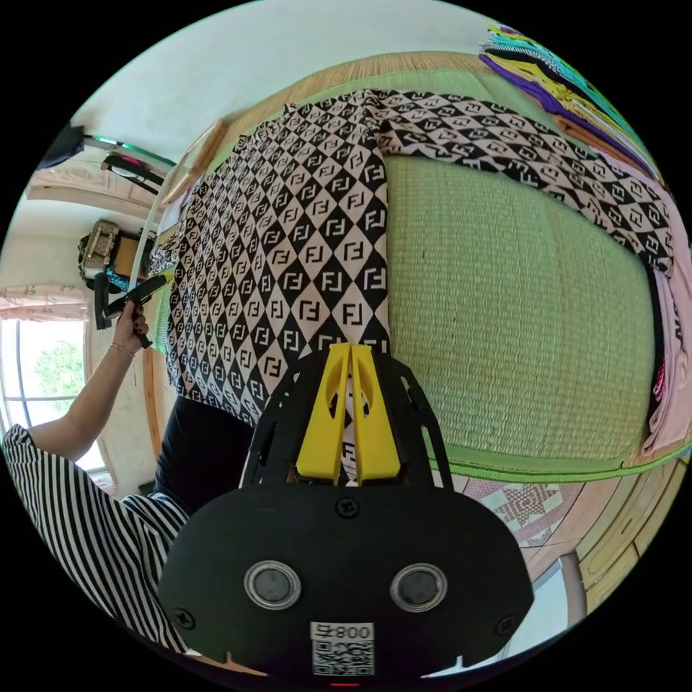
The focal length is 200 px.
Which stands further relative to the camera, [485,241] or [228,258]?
[228,258]

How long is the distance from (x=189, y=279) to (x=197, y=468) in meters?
0.44

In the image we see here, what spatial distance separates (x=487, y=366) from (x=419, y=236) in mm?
143

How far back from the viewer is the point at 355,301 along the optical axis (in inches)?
7.98

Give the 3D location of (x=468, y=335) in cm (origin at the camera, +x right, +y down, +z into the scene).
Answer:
(10.5, -1.2, 16.3)

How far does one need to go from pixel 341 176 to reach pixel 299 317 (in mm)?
205

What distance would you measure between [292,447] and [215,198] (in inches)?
25.45

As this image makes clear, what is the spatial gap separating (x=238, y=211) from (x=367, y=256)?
327mm

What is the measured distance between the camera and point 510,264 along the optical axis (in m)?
0.15

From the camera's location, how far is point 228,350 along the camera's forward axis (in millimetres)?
288

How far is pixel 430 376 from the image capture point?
0.577ft

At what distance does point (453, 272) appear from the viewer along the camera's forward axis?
0.17 metres

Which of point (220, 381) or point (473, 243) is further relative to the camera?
point (220, 381)

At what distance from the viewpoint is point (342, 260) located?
0.21 metres

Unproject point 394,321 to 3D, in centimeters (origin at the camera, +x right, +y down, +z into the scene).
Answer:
(4.4, -2.7, 19.4)

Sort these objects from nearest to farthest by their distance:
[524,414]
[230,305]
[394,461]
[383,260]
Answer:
[394,461] < [524,414] < [383,260] < [230,305]

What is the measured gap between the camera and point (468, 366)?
0.529 feet

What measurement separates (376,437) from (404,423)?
1.2 cm

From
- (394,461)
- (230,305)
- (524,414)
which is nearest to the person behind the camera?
(394,461)

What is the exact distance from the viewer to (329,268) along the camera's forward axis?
0.22 m

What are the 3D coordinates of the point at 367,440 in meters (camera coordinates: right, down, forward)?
(0.006, 0.033, 0.069)

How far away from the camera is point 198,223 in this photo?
40.9 centimetres

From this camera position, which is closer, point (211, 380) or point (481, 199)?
point (481, 199)
